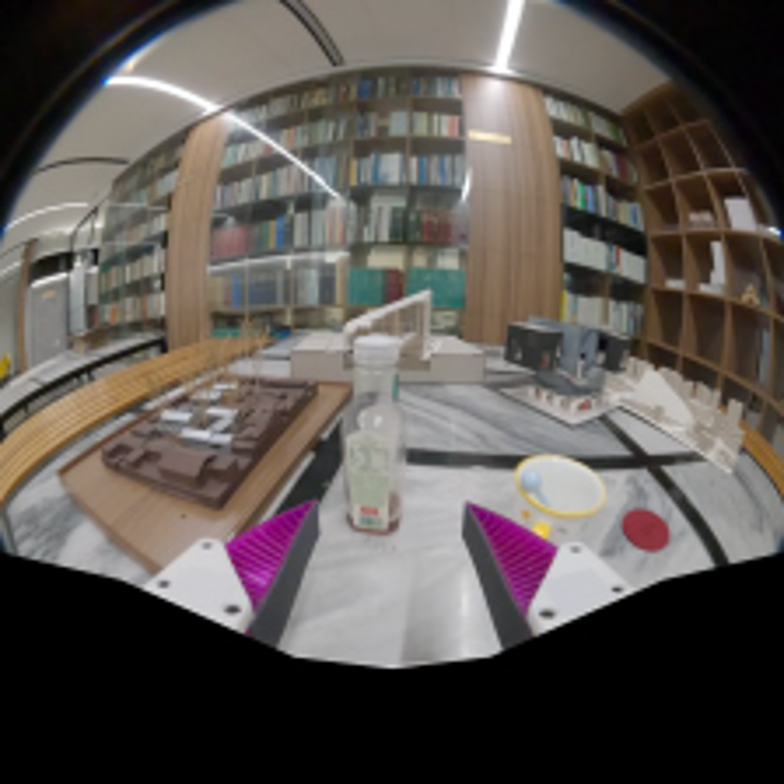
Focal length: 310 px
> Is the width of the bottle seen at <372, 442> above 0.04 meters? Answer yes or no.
Yes
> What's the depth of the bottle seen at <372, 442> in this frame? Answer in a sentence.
In this image, the depth of the bottle seen at <372, 442> is roughly 277 millimeters.
